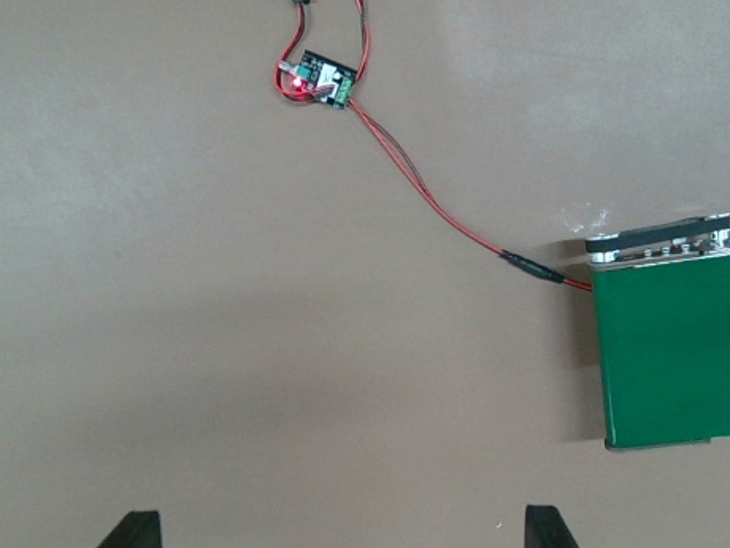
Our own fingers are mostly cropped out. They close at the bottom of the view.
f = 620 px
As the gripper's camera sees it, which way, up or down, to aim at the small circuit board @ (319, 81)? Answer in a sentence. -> Head up to aim at the small circuit board @ (319, 81).
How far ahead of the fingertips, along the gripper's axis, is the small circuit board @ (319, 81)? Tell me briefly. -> 38.3 centimetres from the fingertips.
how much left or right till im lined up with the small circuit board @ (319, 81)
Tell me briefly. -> Looks like 4.7 centimetres to the left.
